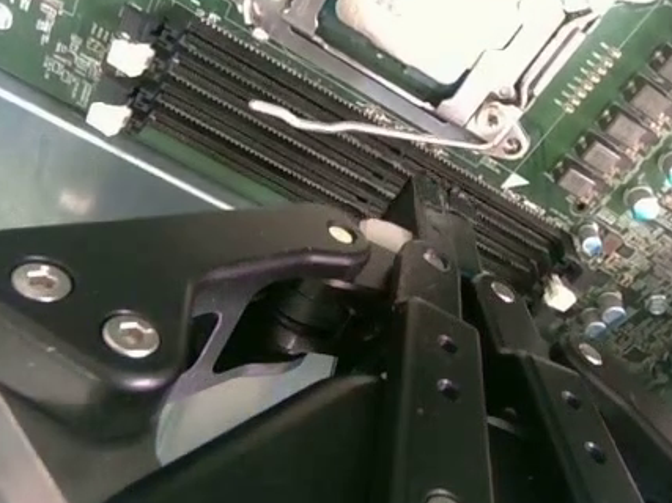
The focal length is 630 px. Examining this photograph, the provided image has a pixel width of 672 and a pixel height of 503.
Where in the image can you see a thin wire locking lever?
[356,126]

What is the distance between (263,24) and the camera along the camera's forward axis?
17.1 cm

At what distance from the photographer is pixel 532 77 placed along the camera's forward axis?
168 mm

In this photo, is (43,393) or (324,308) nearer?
(43,393)

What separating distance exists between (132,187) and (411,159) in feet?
0.284

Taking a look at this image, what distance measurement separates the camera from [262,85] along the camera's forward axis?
18.4 cm

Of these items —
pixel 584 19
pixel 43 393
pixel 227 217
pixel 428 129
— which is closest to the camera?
pixel 43 393

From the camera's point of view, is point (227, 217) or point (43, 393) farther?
point (227, 217)

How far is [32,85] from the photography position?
0.196 metres

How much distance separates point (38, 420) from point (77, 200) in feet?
0.490

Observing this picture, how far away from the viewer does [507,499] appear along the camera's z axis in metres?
0.077

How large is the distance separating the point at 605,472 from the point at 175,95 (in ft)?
0.507

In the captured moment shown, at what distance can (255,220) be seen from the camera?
0.338 ft

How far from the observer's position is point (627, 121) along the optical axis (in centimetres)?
16.8

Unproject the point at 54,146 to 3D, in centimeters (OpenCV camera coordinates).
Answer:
(-8.6, -3.2, 19.7)

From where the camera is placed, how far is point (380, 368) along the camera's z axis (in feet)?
0.303

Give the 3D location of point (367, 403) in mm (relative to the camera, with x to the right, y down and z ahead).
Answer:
(4, 20, 83)

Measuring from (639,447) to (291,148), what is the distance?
0.132m
